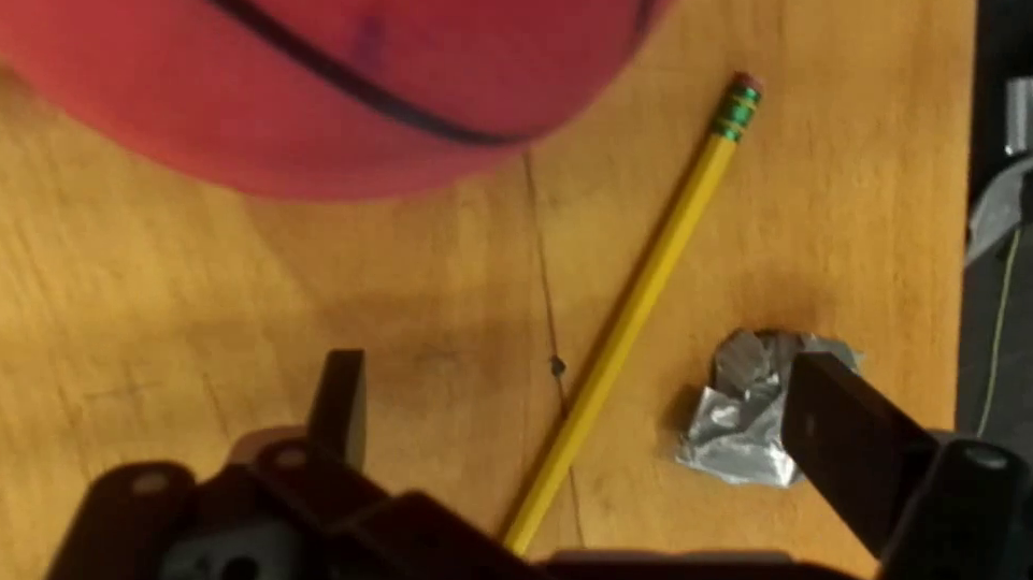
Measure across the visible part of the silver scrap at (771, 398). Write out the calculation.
Physical size ≈ 4.8 cm
Opposite edges: (739, 484), (797, 333)
Apparent size = √((797 - 739)² + (484 - 333)²) = 162 px
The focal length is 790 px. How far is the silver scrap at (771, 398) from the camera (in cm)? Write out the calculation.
Depth = focal length × physical size / apparent size = 790 × 4.8 / 162 = 23.4 cm
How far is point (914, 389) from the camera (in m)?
0.27
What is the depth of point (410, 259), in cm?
20.3
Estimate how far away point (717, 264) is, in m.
0.23
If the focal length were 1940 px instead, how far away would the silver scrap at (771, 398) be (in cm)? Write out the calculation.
Depth = focal length × physical size / apparent size = 1940 × 4.8 / 162 = 57.5 cm
